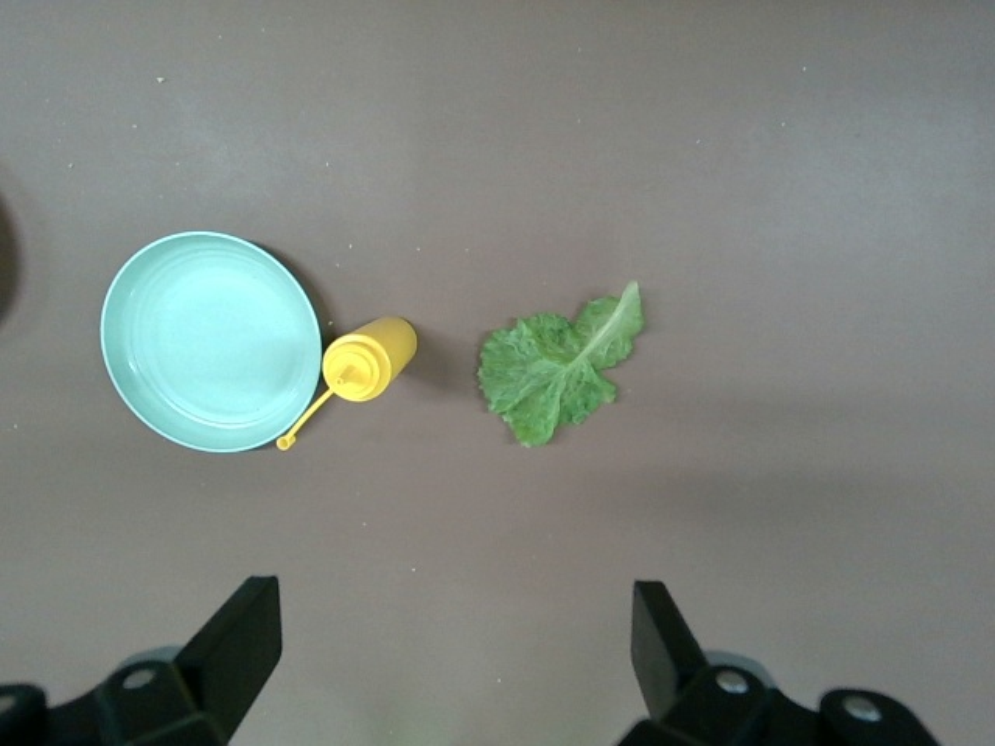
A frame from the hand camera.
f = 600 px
Question: Please estimate the fingertips' distance from the green lettuce leaf at (540, 379).
A: 384mm B: 176mm
Answer: A

Question: Shift the hand to face the yellow squeeze bottle at (361, 364): how much over and up or down?
A: 81mm left / 39mm up B: 81mm left / 39mm down C: 81mm right / 39mm up D: 81mm right / 39mm down
Answer: A

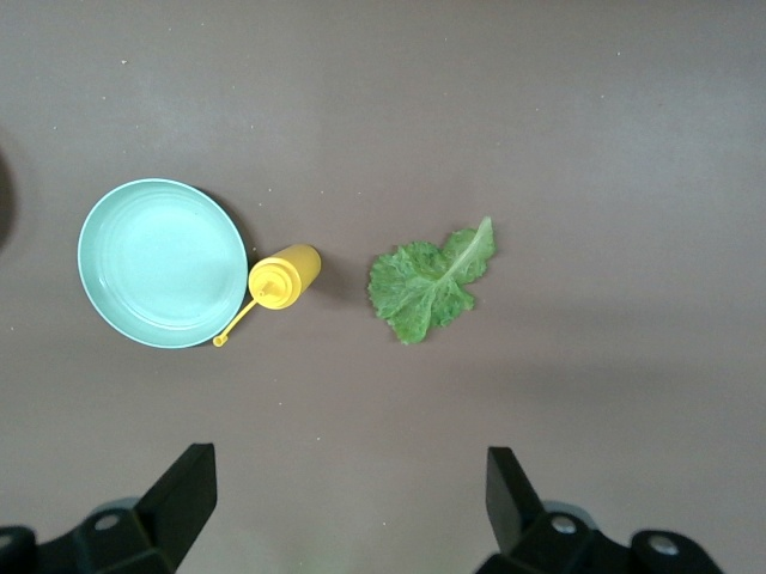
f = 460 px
Question: Please estimate the fingertips' distance from the yellow squeeze bottle at (278, 280).
A: 113mm B: 172mm C: 74mm D: 262mm
Answer: D

Question: Shift the hand to face the green lettuce leaf at (415, 292): how much over and up or down?
A: 49mm right / 12mm up B: 49mm left / 12mm up
Answer: A

